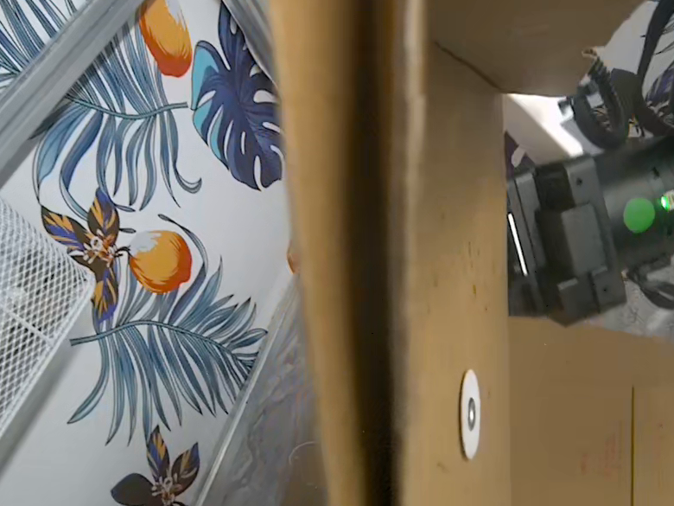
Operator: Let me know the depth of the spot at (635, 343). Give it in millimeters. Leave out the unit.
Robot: 536
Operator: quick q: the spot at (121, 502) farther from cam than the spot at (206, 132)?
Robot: no
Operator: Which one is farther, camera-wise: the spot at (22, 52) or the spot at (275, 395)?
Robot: spot at (275, 395)
